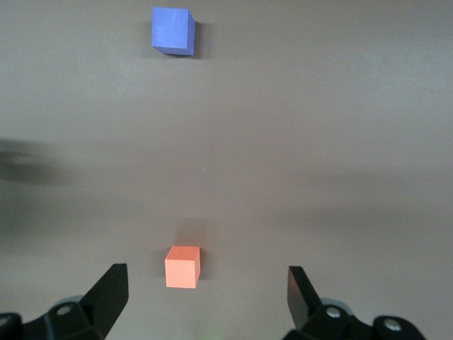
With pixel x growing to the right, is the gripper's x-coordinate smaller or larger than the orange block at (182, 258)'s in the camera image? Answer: larger
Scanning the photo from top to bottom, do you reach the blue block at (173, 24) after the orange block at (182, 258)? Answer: no
